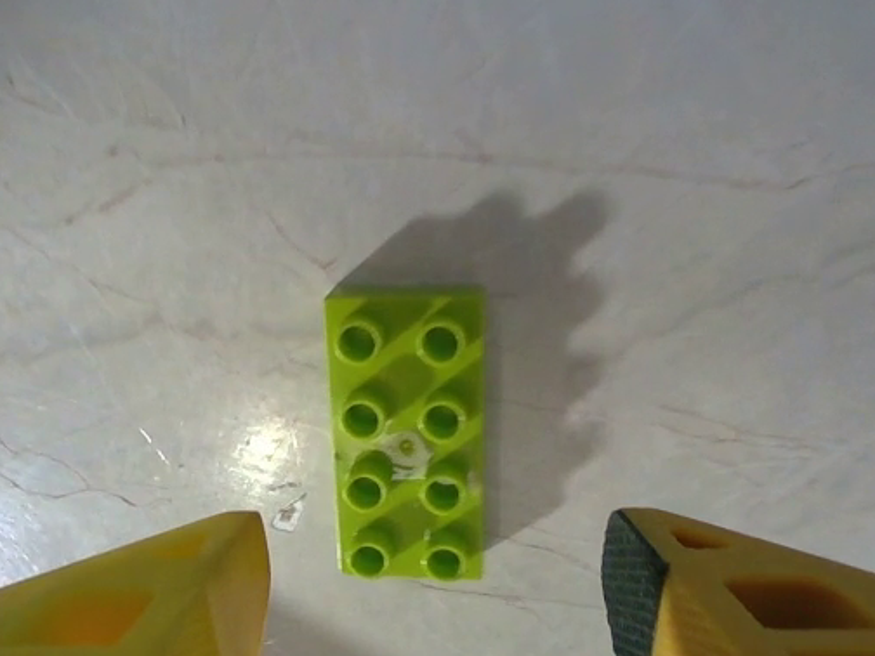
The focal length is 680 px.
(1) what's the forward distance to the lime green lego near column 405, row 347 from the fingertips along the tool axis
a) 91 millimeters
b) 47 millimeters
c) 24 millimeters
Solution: b) 47 millimeters
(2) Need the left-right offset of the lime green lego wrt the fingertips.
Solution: Left 6 millimeters
